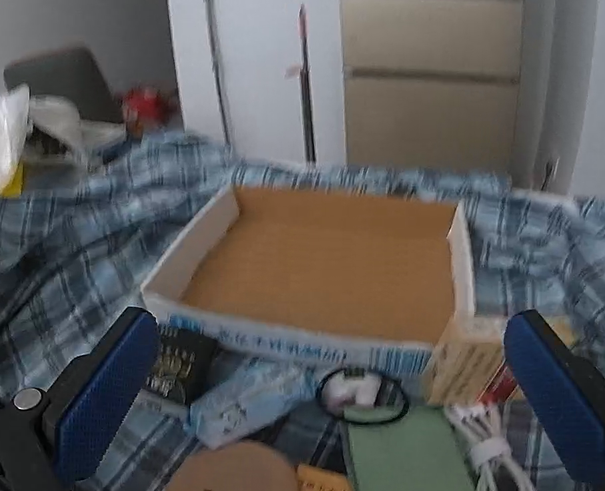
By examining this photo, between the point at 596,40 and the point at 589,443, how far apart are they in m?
1.303

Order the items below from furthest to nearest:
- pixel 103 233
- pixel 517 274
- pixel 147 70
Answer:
pixel 147 70 → pixel 103 233 → pixel 517 274

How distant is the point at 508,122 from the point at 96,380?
1.219m

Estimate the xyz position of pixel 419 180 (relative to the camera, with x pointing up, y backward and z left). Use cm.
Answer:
(7.8, -48.3, -14.3)

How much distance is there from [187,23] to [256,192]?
5.299ft

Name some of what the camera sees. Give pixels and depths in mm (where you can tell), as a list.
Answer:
- coiled white cable [496, 475]
- soft light-blue packet [243, 397]: 224 mm
- empty cardboard box [337, 268]: 371 mm
- black booklet [181, 364]: 263 mm
- black hair tie [360, 390]
- cigarette pack [471, 351]: 203 mm

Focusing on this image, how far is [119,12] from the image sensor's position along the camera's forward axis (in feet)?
8.811

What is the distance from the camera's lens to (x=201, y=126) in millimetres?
1942

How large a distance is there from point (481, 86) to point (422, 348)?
1.011m

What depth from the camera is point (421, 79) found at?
1054mm

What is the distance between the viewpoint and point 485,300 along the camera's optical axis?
1.064 ft

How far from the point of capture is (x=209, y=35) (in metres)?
1.643

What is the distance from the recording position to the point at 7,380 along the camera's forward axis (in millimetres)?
265

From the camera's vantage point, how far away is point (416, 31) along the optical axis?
0.978 m

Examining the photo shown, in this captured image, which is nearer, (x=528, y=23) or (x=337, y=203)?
(x=337, y=203)

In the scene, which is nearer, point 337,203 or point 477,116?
point 337,203

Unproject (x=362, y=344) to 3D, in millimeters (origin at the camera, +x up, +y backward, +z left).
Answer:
(-63, -251, -37)

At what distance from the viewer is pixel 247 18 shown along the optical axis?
155.9 centimetres
